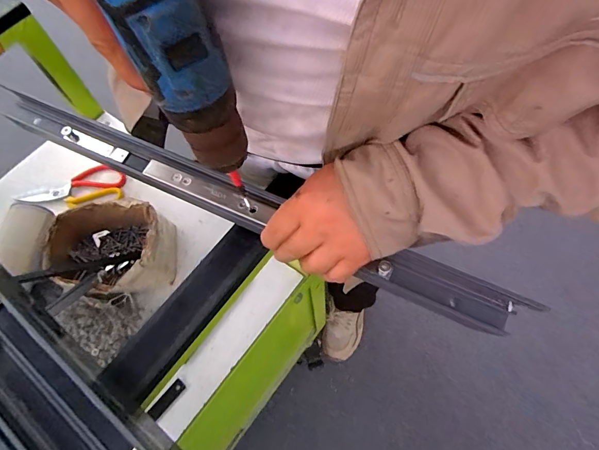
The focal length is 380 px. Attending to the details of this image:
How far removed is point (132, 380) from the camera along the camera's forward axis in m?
0.333

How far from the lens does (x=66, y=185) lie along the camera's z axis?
0.726 metres

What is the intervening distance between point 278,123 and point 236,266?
15.5 centimetres

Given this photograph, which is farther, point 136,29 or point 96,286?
point 96,286

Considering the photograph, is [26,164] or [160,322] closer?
[160,322]

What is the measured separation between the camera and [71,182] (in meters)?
0.727

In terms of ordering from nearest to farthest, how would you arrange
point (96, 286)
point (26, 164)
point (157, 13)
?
point (157, 13) < point (96, 286) < point (26, 164)

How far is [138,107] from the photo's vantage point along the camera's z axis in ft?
1.213

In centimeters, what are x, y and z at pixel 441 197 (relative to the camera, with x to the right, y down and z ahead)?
(10.7, -2.0, 28.8)

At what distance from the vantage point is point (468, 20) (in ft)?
0.500

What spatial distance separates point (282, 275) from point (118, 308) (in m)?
0.261

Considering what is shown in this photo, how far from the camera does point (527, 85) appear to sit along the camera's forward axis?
0.679ft

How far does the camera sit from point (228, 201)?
368 millimetres

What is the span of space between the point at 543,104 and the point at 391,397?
110.0cm

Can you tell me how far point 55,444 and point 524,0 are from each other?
401 millimetres

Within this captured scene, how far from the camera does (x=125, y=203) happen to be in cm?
62.5

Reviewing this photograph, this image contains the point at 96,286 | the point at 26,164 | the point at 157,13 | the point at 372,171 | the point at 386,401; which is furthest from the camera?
the point at 386,401

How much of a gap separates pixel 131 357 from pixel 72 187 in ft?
1.673

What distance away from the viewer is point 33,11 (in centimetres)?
60.5

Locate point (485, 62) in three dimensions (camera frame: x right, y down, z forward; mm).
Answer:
(81, -70, 165)

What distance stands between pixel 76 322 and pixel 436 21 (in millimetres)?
619

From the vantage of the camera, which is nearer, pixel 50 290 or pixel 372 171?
pixel 372 171

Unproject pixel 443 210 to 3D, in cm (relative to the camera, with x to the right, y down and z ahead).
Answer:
(10.8, -1.1, 28.9)
